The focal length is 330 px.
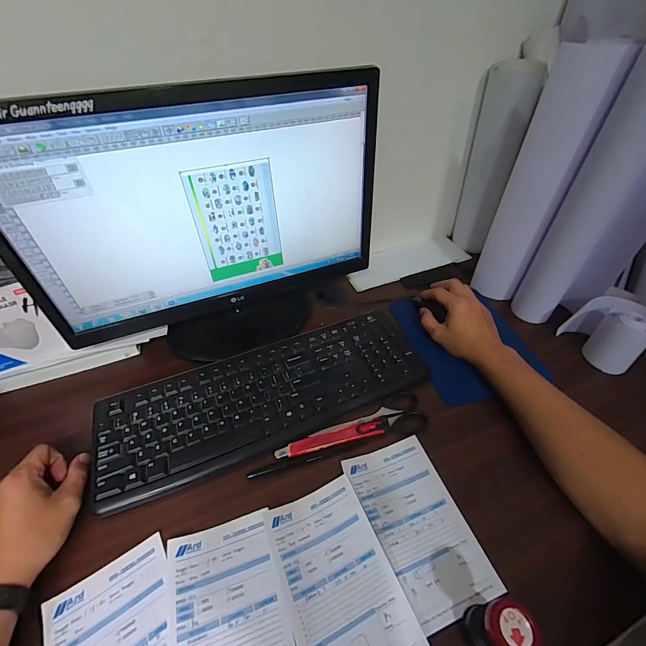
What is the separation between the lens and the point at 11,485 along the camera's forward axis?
33.2cm

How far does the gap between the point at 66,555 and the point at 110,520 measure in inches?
1.68

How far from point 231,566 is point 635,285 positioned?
3.151 ft

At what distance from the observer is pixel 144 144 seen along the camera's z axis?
0.33 metres

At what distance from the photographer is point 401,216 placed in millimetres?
689

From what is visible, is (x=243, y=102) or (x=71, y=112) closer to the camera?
(x=71, y=112)

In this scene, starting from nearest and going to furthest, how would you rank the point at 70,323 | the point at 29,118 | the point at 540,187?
the point at 29,118 < the point at 70,323 < the point at 540,187

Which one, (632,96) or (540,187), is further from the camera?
(540,187)

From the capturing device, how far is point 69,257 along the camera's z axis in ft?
1.23

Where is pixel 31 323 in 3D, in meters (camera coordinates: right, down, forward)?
(-0.372, 0.000, 0.429)

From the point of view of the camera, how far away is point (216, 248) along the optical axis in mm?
432

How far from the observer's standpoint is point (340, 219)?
479 millimetres

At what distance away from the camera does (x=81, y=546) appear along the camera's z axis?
1.140 feet

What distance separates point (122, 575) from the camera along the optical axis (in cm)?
33.6

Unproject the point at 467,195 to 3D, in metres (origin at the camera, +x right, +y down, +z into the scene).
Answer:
(0.289, -0.255, 0.661)

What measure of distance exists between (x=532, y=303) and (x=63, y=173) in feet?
2.18

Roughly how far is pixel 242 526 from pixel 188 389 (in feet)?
0.61

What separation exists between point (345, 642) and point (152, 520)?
0.22m

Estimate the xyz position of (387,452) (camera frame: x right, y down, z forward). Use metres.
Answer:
(0.079, 0.159, 0.415)

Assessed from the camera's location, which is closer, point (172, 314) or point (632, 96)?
point (632, 96)

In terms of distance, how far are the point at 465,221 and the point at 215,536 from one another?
68.2 centimetres

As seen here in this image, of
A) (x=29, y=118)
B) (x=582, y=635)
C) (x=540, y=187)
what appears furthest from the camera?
(x=540, y=187)

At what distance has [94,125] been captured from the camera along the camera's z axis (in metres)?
0.31
